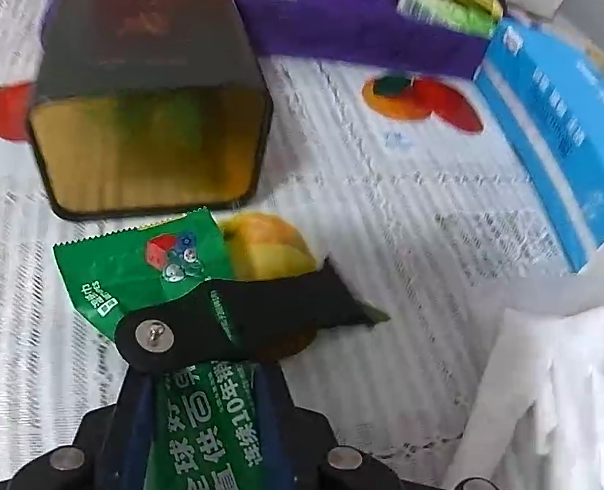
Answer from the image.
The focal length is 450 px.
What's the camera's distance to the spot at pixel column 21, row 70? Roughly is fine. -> approximately 21 centimetres
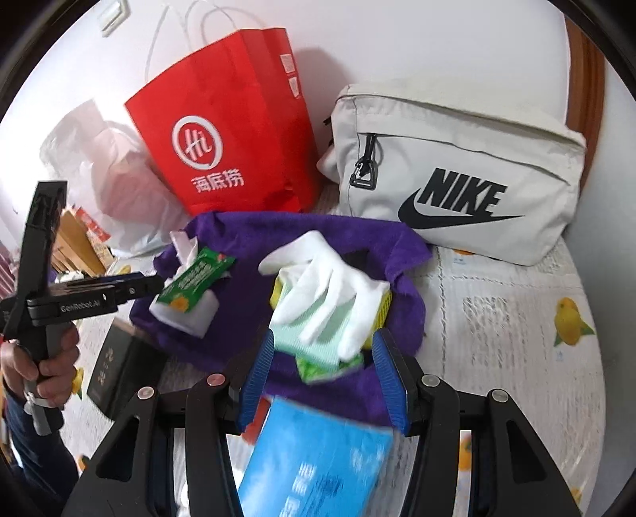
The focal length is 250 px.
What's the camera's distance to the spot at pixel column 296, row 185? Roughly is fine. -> approximately 31 centimetres
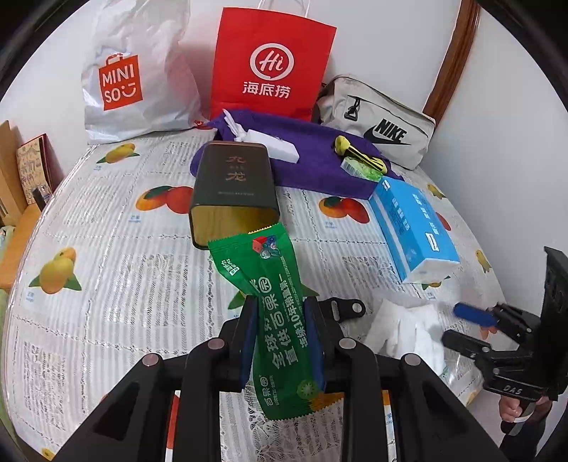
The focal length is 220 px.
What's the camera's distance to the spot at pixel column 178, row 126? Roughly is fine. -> approximately 34 centimetres
